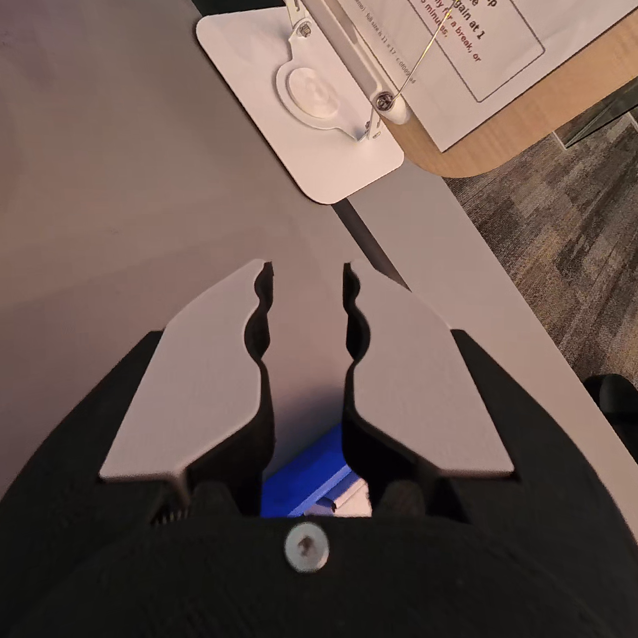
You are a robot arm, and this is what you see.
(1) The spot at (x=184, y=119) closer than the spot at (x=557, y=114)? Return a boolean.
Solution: False
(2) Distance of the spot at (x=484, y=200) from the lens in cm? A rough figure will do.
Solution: 171
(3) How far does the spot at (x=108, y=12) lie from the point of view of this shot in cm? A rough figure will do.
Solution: 30
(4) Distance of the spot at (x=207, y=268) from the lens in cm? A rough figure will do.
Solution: 30
